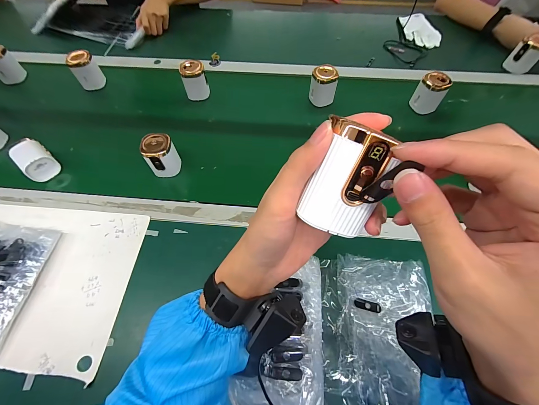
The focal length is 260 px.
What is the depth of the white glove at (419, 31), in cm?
77.5
